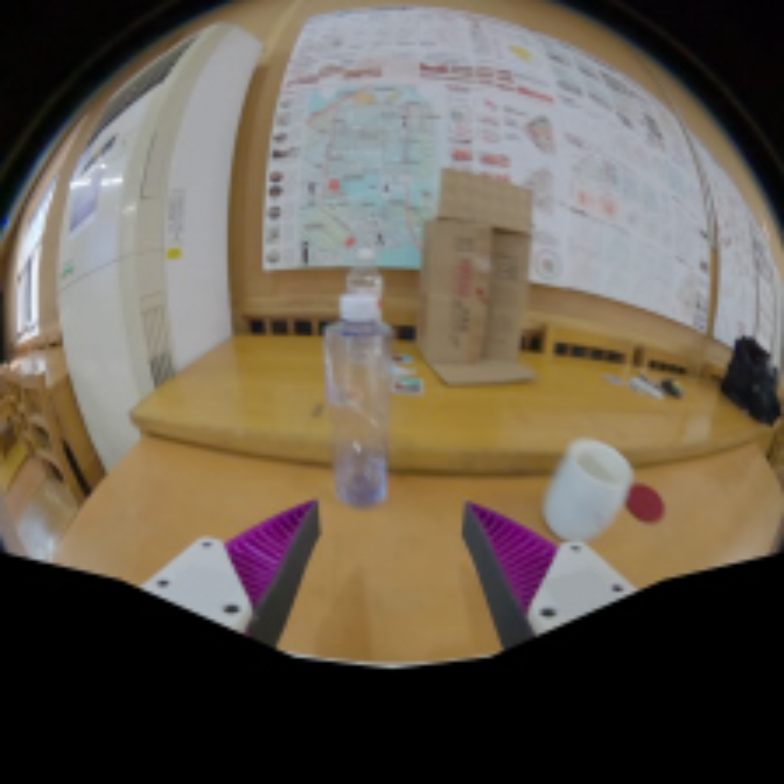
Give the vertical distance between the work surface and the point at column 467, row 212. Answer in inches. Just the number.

14.3

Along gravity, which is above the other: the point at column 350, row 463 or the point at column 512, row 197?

point at column 512, row 197

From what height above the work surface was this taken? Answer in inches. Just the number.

10.9

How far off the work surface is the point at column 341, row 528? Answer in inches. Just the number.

0.0

